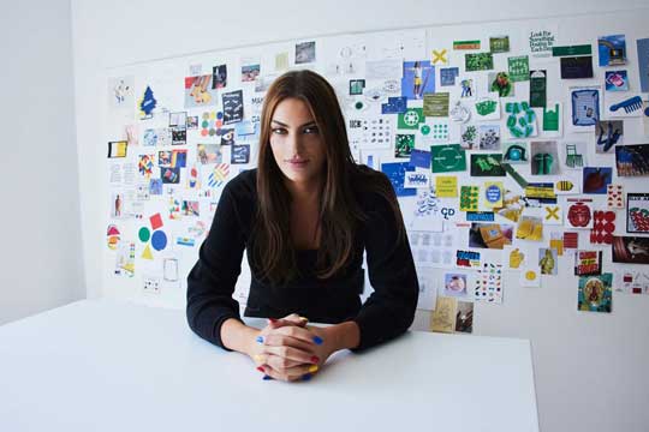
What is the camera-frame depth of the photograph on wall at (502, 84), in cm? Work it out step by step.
Opposite edges: (500, 71), (500, 97)
Physical span parallel to the image plane ≈ 9.2 cm
Span in pixels = 97 - 71 = 26 px
Focal length ≈ 410 px
Distance from the camera = focal length · physical span / span in pixels = 410 · 9.2 / 26 = 145.1 cm
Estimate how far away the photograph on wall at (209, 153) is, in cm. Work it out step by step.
Opposite edges: (196, 154), (222, 154)
Physical span parallel to the image plane ≈ 11.7 cm
Span in pixels = 222 - 196 = 26 px
Distance from the camera = focal length · physical span / span in pixels = 410 · 11.7 / 26 = 184.5 cm
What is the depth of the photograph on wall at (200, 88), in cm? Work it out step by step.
Opposite edges: (198, 75), (198, 106)
Physical span parallel to the image plane ≈ 14.4 cm
Span in pixels = 106 - 75 = 31 px
Distance from the camera = focal length · physical span / span in pixels = 410 · 14.4 / 31 = 190.5 cm
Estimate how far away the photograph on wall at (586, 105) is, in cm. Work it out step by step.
Opposite edges: (585, 87), (585, 127)
Physical span parallel to the image plane ≈ 13.8 cm
Span in pixels = 127 - 87 = 40 px
Distance from the camera = focal length · physical span / span in pixels = 410 · 13.8 / 40 = 141.4 cm
